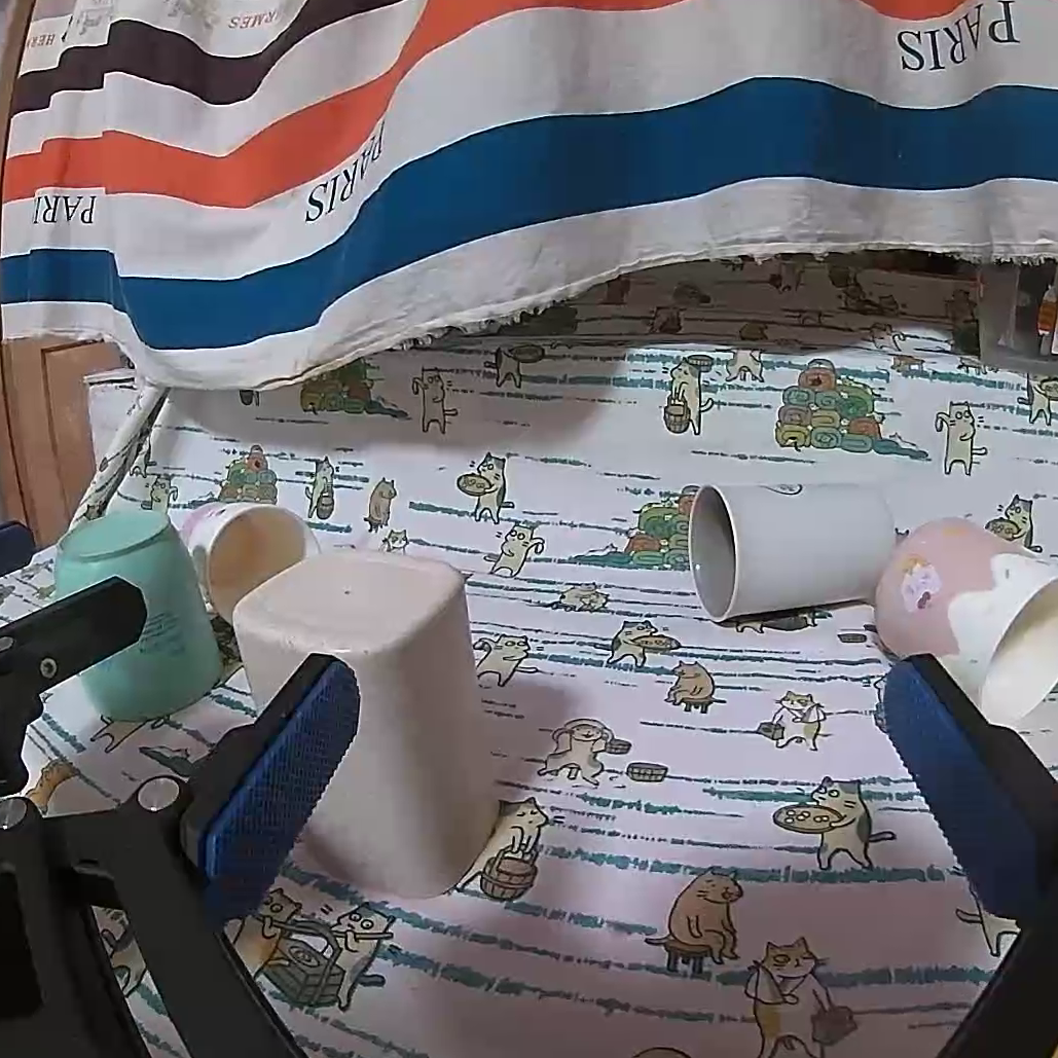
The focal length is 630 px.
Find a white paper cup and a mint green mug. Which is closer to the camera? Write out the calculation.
White paper cup: pixel (769, 549), depth ≈ 33.6 cm
Mint green mug: pixel (170, 664), depth ≈ 24.6 cm
Depths: 24.6 < 33.6
Answer: mint green mug
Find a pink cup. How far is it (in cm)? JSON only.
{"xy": [997, 614], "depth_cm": 23.5}
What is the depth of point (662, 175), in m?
0.38
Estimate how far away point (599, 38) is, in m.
0.34
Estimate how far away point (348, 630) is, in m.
0.15
